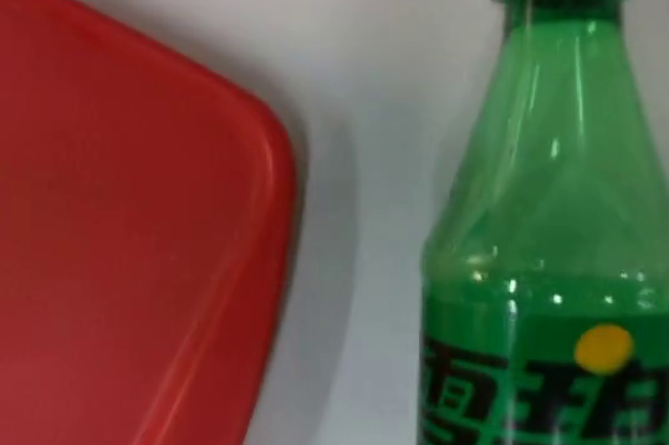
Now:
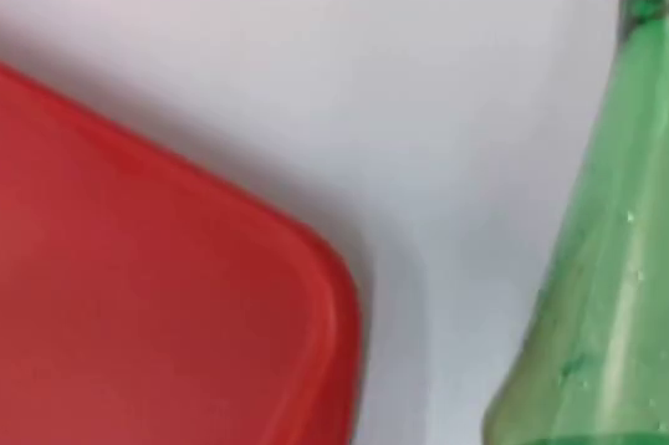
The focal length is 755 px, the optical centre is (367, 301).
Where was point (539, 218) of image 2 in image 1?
[454, 83]
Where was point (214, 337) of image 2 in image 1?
[163, 195]
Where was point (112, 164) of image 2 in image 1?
[63, 30]
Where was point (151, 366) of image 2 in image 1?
[105, 223]
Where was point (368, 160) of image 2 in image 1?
[302, 29]
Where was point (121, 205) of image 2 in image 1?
[72, 71]
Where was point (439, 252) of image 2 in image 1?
[367, 116]
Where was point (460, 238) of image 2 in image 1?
[385, 102]
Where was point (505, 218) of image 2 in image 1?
[425, 83]
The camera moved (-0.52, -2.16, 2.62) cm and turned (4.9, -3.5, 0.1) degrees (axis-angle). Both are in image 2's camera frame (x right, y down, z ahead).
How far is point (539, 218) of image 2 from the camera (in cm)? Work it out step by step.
Same point in image 1: (454, 83)
Lens distortion: small
Without the rotation = (454, 83) rotated by (-4.9, 3.5, -0.1) degrees = (499, 150)
Shift in y = 150 - 218 = -68 px
Pixels from centre = 150 - 301 = -151 px
Depth = (focal length * move down - pixels from centre * move ahead) / shift = (755 * (-2.16) - (-151) * 2.62) / (-68) = (-1630.8 - (-395.62)) / (-68) = -1235.18 / (-68) = 18.2 cm
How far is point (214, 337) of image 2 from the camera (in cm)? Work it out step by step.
Same point in image 1: (163, 195)
Lens distortion: small
Without the rotation = (163, 195) rotated by (-4.9, 3.5, -0.1) degrees = (213, 262)
Shift in y = 262 - 337 = -75 px
Pixels from centre = 262 - 301 = -39 px
Depth = (focal length * move down - pixels from centre * move ahead) / shift = (755 * (-2.16) - (-39) * 2.62) / (-75) = (-1630.8 - (-102.18)) / (-75) = -1528.62 / (-75) = 20.4 cm
